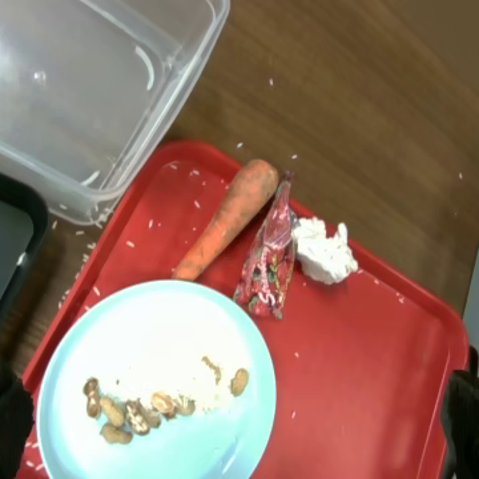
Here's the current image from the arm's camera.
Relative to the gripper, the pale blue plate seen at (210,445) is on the left.
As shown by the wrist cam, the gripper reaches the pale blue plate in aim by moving down.
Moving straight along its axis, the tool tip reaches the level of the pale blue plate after 17.1 centimeters.
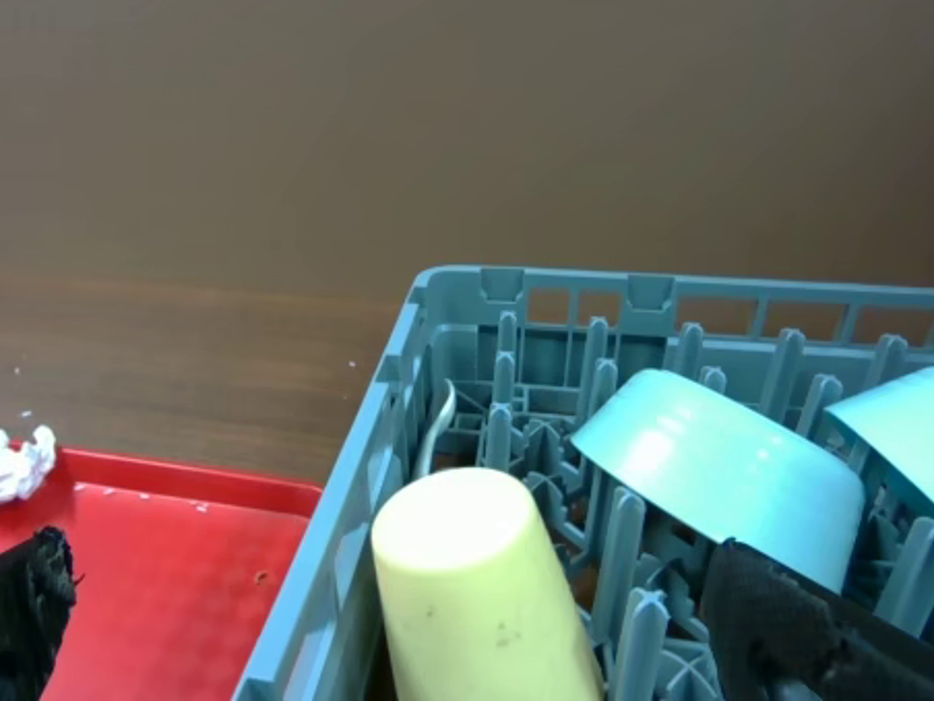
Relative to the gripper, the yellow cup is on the right.
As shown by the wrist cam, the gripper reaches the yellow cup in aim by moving down.
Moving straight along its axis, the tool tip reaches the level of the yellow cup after 7.8 centimeters.
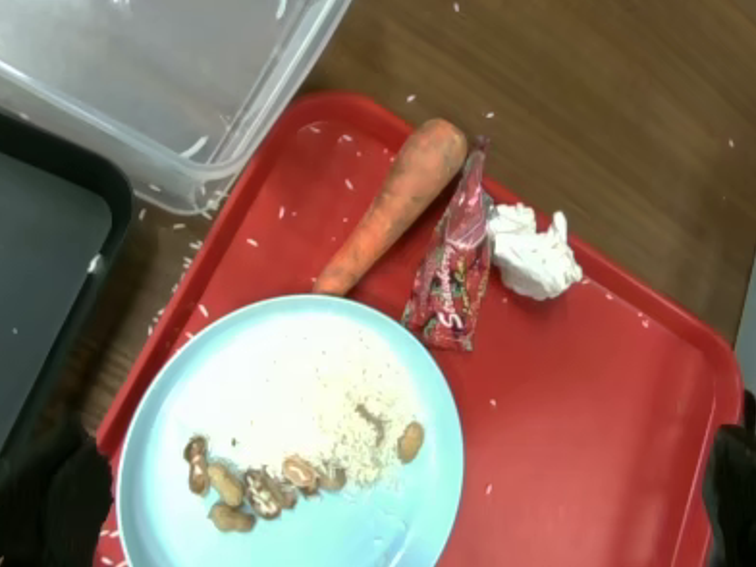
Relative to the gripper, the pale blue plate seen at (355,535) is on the left.
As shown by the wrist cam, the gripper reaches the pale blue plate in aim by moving down.
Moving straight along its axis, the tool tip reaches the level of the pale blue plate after 16.8 centimeters.
